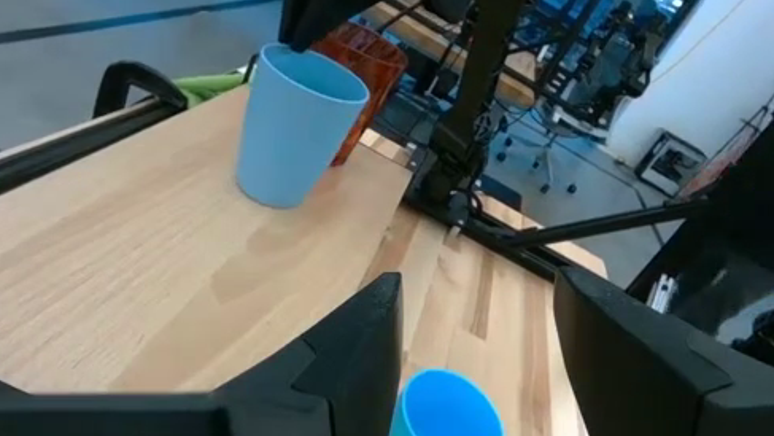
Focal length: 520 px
Question: how long is the thing, the blue cup at column 309, row 94
Use cm. No need to be exact.
Answer: 12

Question: Would the blue cup at column 309, row 94 go between two walls 10 cm apart?
Answer: yes

